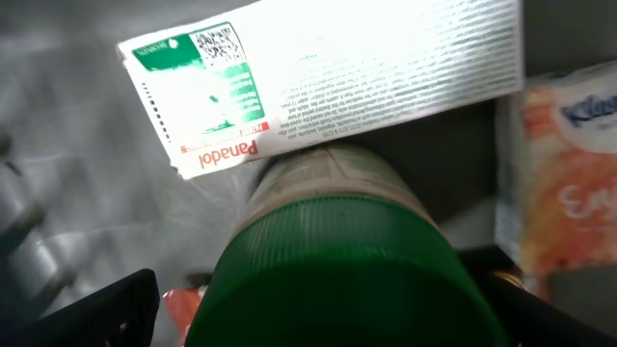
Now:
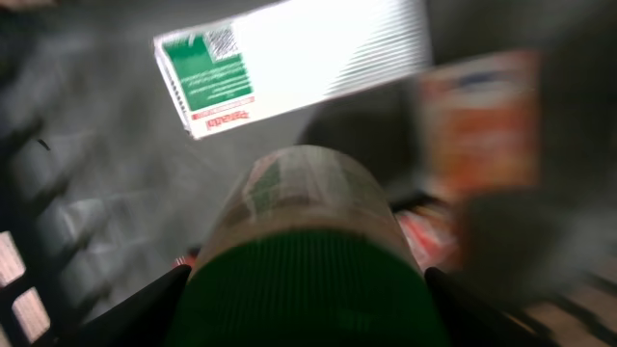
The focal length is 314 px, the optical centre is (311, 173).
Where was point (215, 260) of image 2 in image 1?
on the gripper
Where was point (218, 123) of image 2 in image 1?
[215, 159]
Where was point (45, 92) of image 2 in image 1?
[7, 105]
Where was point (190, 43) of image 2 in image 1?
[172, 49]
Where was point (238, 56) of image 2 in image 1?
[242, 67]
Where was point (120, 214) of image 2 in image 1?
[107, 251]
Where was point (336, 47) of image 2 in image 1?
[386, 55]
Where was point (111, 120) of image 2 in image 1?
[89, 141]
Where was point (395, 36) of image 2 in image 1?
[473, 38]
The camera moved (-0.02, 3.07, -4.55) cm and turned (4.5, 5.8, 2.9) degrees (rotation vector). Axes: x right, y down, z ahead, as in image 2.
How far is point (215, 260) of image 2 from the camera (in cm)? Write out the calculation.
Match in image 1: it moves with the camera, so can't triangulate
Depth: about 7.2 cm
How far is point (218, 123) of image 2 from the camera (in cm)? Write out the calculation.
Match in image 1: (215, 159)
Lens distortion: small
Corrected for the turn = (215, 159) rotated by (-4.5, -5.8, -2.9) degrees = (179, 190)
Shift in y = 190 - 123 = 67 px
Pixels from centre = 190 - 173 = 17 px
Depth = (focal length * move down - pixels from centre * move ahead) / shift = (314 * 3.07 - 17 * (-4.55)) / 67 = (963.98 - (-77.35)) / 67 = 1041.33 / 67 = 15.5 cm
